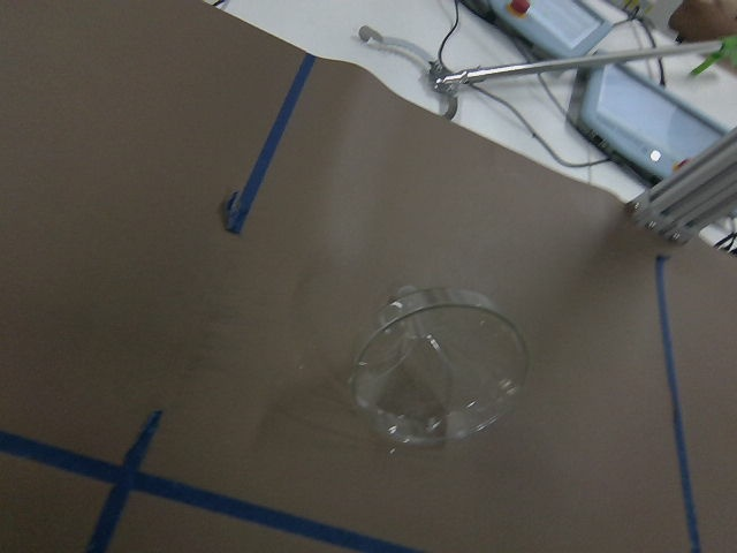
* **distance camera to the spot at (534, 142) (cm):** 73.2
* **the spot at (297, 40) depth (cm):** 65.6
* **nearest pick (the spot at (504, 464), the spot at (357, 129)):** spot at (504, 464)
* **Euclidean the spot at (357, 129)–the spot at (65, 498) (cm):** 35.1
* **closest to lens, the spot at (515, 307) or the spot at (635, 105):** spot at (515, 307)
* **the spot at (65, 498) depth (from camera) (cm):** 27.8
